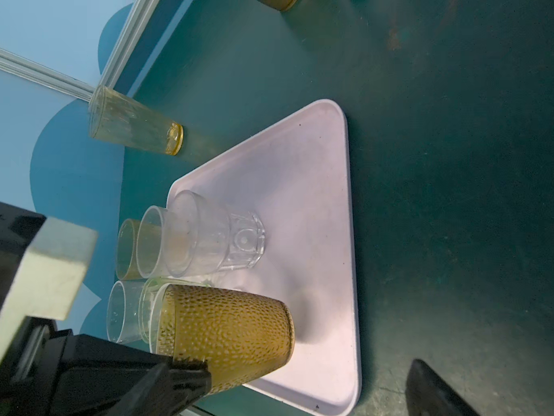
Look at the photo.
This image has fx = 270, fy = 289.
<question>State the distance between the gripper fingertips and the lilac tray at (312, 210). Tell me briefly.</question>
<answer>The gap is 7.7 in.</answer>
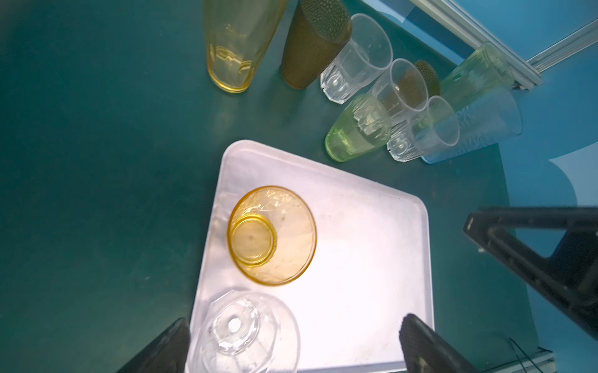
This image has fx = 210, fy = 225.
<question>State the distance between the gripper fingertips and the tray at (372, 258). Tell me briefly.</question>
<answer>The gap is 10.8 in.</answer>
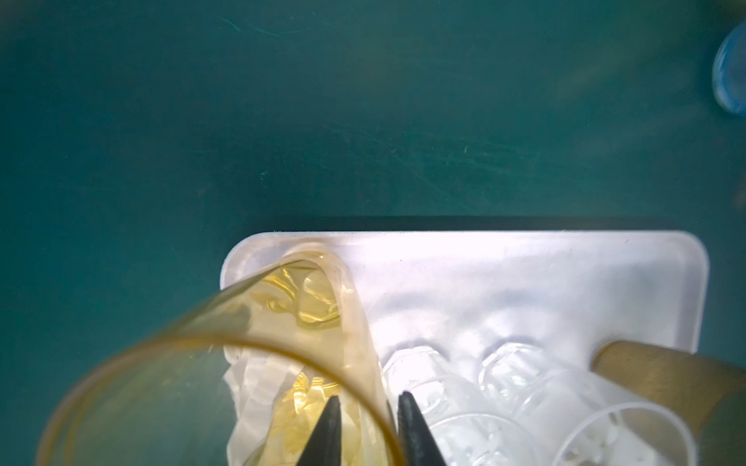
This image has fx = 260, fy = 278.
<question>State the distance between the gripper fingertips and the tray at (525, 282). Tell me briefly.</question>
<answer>The gap is 6.8 in.</answer>
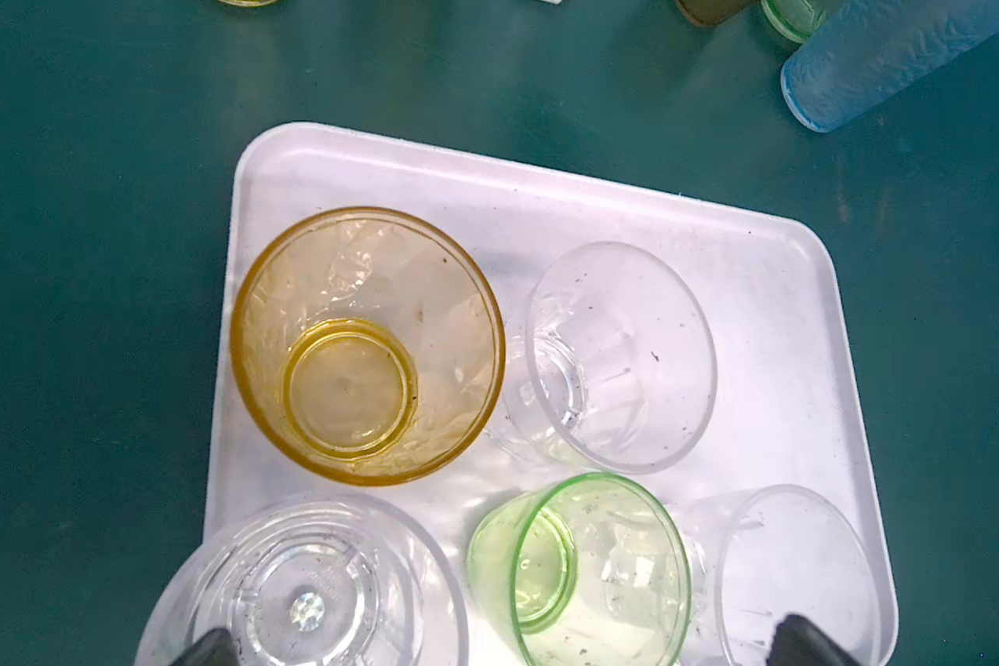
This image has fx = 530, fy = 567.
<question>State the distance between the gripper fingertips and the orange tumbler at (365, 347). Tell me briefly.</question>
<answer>The gap is 6.5 in.</answer>
